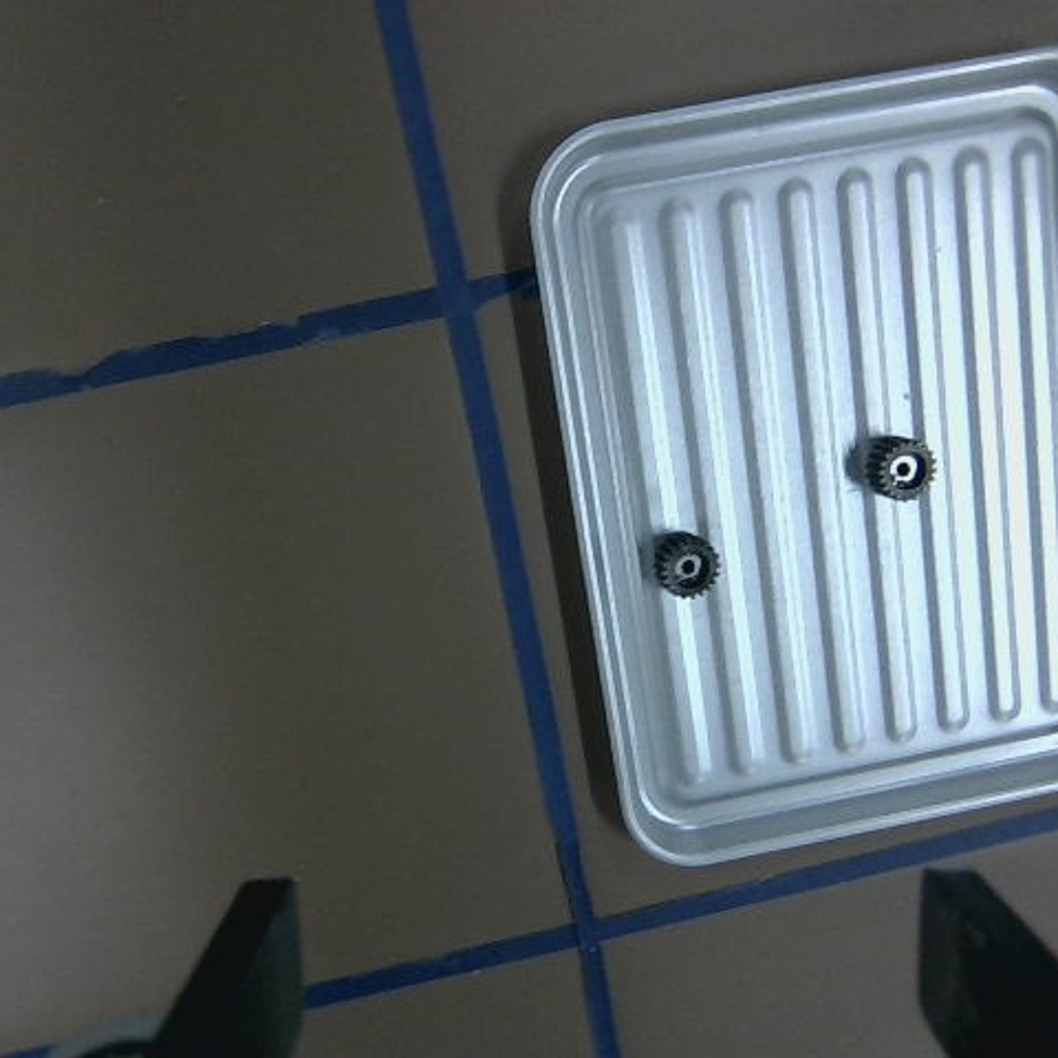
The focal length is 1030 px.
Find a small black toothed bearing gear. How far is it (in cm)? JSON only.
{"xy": [902, 463], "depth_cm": 35.9}
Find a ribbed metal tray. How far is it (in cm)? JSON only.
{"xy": [790, 276], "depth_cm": 34.5}
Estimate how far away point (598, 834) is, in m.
0.38
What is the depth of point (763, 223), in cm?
34.1
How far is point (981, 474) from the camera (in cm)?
36.6
